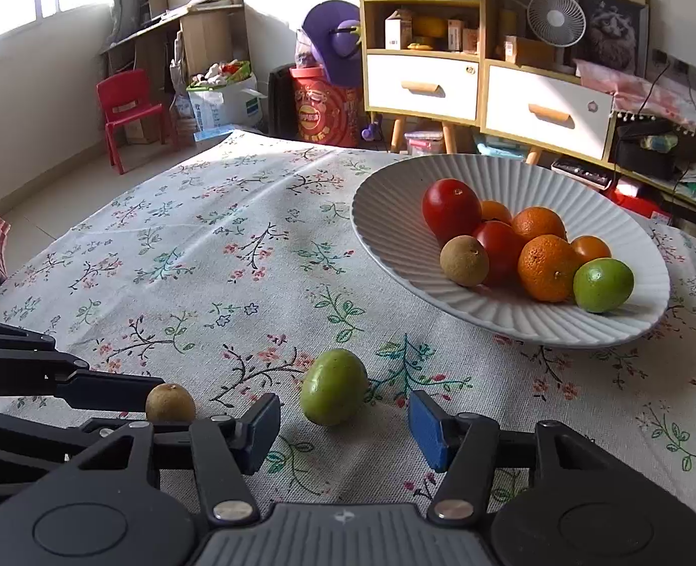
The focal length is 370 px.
Query: The surface at (314, 226) and the surface at (198, 452): distance?
1: 227 mm
2: 357 mm
Result: 1
Query: The surface at (314, 222) and the surface at (346, 150): distance?
1: 118 mm
2: 248 mm
3: 171 mm
Result: 3
Query: The surface at (366, 242) and the surface at (151, 67): distance?
1: 4604 mm
2: 10055 mm
3: 966 mm
4: 2109 mm
Result: 4
Query: Which is the closer of the two, the surface at (198, 452) or the surface at (151, 67)?
1: the surface at (198, 452)
2: the surface at (151, 67)
Result: 1
Query: Quick one: depth of the surface at (314, 222)?
1: 287 mm
2: 533 mm
Result: 1
